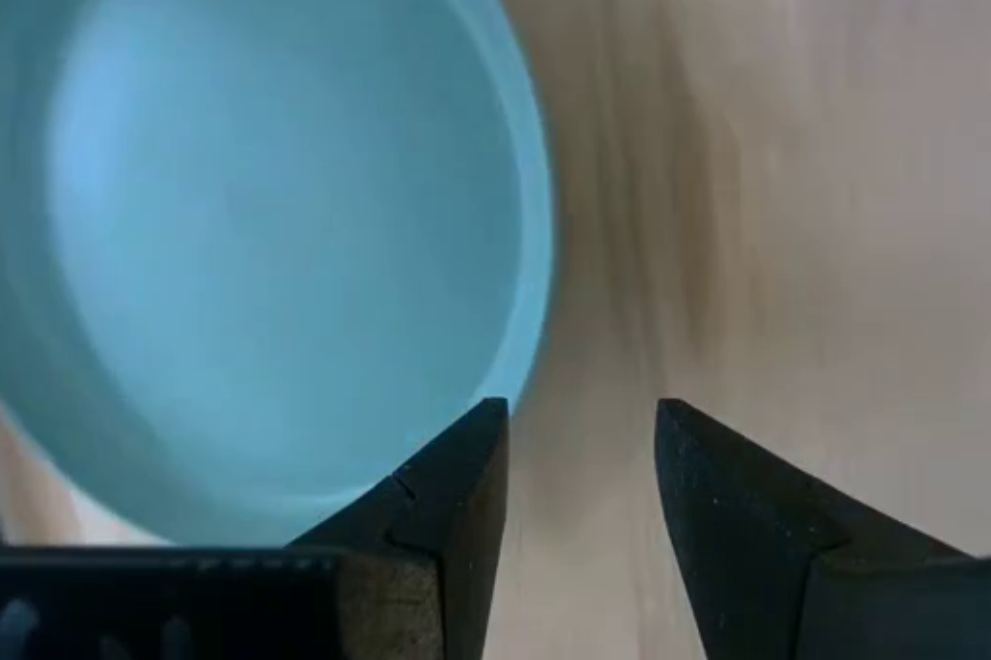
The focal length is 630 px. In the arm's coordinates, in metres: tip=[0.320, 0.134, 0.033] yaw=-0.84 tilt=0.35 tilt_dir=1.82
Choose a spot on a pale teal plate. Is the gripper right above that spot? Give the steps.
Pale teal plate: at (235, 228)
Going straight down, the gripper lands at: (632, 366)
Gap right in the picture ~ -0.108 m
Gap up in the picture ~ 0.032 m
Picture right, in the arm's axes = (cos(yaw), sin(yaw)) = (cos(-0.84), sin(-0.84)) = (0.667, -0.745)
Picture up, in the arm's axes = (-sin(yaw), cos(yaw)) = (0.745, 0.667)
Move = gap right * picture right + gap up * picture up = -0.108 * (0.667, -0.745) + 0.032 * (0.745, 0.667) = (-0.048, 0.102) m
Goal = tip + move = (0.320, 0.134) + (-0.048, 0.102) = (0.272, 0.236) m
Distance to move = sqrt((-0.048)**2 + 0.102**2) = 0.113 m
Lined up (within 0.02 m)? 0.113 >= 0.02, so no
